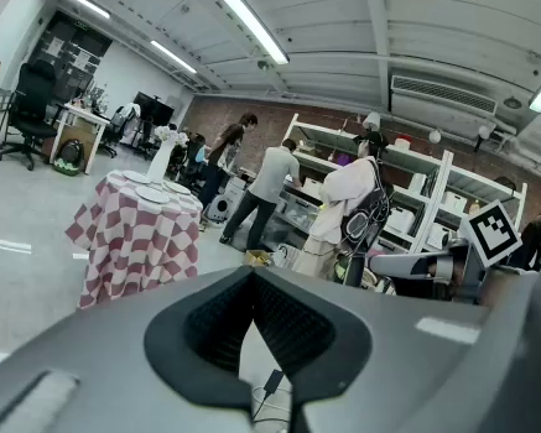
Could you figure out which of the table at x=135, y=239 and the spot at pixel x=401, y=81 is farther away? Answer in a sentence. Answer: That's the spot at pixel x=401, y=81.
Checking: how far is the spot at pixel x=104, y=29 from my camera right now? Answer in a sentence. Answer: Its depth is about 194 cm.
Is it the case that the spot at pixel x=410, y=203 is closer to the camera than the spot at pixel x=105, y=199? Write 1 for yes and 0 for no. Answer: 0
